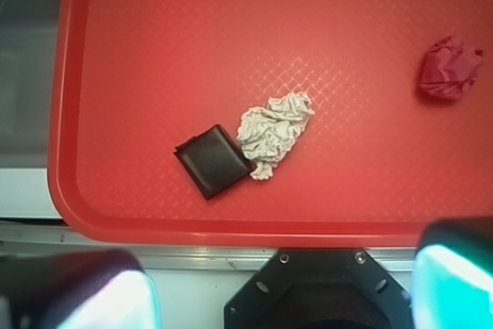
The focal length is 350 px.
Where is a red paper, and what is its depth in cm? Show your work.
Location: (452, 63)
Opposite edges: (425, 59), (475, 78)
Size in the image = sqrt((475 - 425)**2 + (78 - 59)**2) = 53 px
True size ~ 4.1 cm
Depth = focal length * true size / size in the image = 350 * 4.1 / 53 = 27.1 cm
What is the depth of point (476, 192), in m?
0.287
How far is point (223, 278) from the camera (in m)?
0.285
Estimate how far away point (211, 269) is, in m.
0.285
